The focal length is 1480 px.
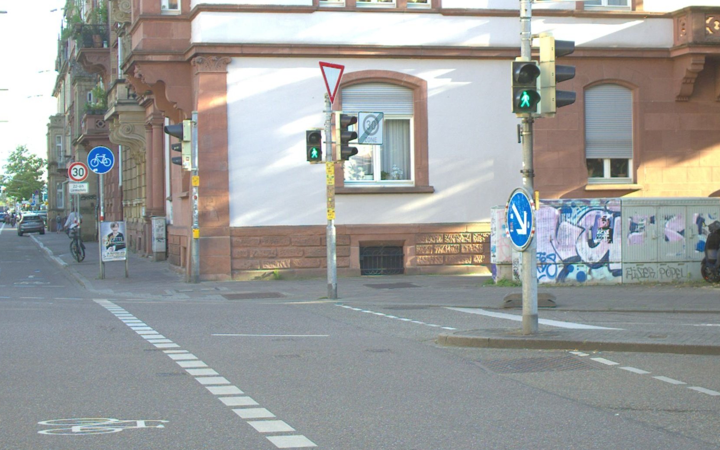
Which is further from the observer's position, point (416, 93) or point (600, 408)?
point (416, 93)

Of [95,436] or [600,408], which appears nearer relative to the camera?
[95,436]

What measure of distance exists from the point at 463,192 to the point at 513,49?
323cm

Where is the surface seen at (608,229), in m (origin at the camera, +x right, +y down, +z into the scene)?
(4.69, 0.08, 27.87)

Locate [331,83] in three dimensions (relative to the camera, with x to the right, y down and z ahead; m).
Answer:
(-0.60, -2.97, 31.23)

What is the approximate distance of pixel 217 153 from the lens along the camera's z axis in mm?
30625

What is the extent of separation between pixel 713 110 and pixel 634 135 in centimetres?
188

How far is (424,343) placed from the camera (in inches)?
636

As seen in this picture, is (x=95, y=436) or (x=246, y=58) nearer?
(x=95, y=436)

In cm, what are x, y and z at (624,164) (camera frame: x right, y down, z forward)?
(643, -145, 3600)

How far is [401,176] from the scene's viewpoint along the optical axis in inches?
1267

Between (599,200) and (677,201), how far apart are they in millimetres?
1540

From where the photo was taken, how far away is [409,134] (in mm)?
32226

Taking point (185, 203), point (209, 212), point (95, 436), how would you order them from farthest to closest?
point (185, 203), point (209, 212), point (95, 436)

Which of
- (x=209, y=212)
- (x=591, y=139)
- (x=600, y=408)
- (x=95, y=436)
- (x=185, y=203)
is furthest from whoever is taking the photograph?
(x=185, y=203)

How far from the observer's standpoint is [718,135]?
32981mm

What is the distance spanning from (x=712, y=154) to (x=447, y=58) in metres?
6.40

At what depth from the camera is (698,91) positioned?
32.6 m

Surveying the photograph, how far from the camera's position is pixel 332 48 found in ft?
102

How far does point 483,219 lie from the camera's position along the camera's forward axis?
31943mm

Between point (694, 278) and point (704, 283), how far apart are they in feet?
2.44

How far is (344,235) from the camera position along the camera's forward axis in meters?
26.0

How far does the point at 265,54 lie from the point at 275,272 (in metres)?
4.50
